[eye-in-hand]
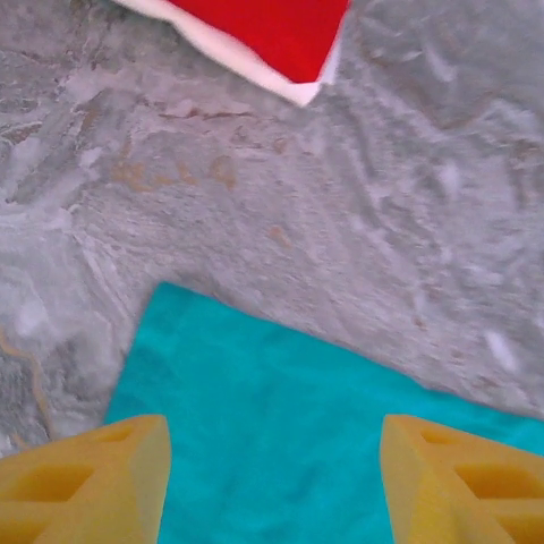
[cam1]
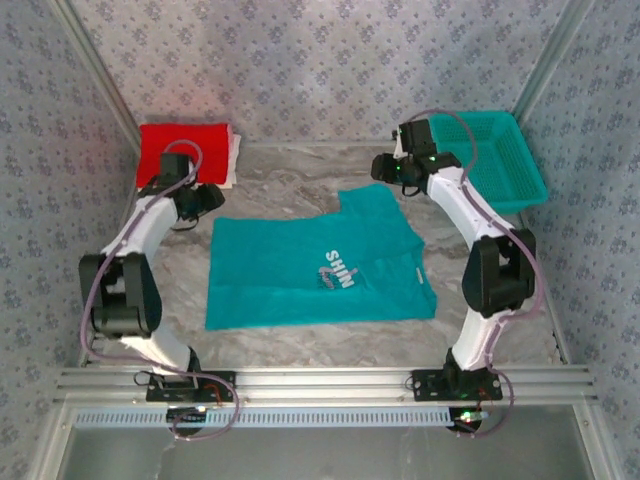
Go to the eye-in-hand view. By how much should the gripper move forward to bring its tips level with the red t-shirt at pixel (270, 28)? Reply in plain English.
Along where the gripper points, the separation between its tips and the red t-shirt at pixel (270, 28) is 5.0 in.
